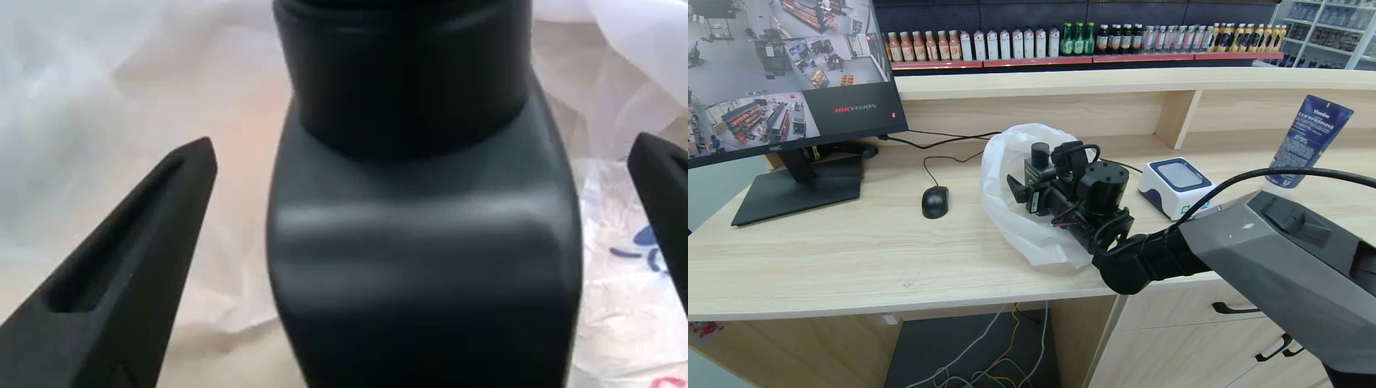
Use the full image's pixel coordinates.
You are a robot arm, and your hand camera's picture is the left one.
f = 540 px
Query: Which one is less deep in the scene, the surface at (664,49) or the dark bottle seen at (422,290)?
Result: The nearer one is the dark bottle seen at (422,290).
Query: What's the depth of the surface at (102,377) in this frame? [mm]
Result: Close to 76 millimetres.
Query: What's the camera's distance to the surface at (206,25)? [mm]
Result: Roughly 142 millimetres from the viewpoint.
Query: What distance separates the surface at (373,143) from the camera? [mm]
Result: It's 62 millimetres away.
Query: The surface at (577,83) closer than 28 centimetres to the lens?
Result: yes
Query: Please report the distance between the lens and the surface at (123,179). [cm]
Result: Approximately 13.9 centimetres.
